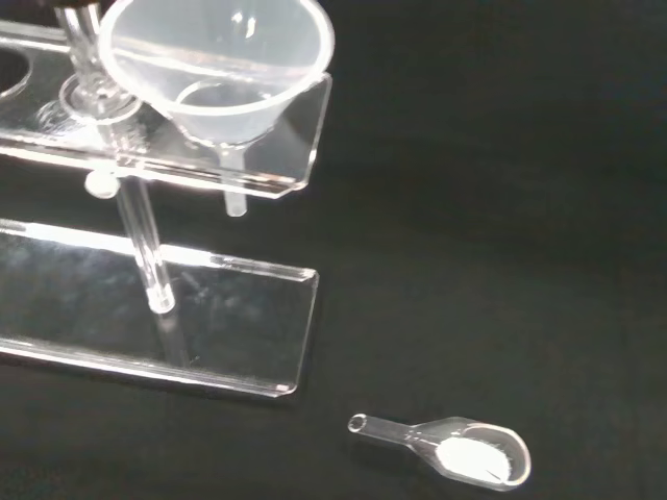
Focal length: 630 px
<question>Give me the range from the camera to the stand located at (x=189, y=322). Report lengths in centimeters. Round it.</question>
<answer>Approx. 42 cm.</answer>
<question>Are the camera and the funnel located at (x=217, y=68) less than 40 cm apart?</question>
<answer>Yes.</answer>
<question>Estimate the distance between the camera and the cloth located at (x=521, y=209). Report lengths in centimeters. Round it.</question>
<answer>Approx. 51 cm.</answer>
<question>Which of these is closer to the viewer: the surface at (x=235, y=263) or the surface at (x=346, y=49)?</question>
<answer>The surface at (x=235, y=263).</answer>
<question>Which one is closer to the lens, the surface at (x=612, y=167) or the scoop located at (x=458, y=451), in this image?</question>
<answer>The scoop located at (x=458, y=451).</answer>
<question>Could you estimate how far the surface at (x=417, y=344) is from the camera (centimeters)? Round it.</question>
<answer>Approx. 43 cm.</answer>
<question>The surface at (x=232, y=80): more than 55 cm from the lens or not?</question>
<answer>No.</answer>
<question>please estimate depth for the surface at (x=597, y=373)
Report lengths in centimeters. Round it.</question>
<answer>Approx. 42 cm.</answer>
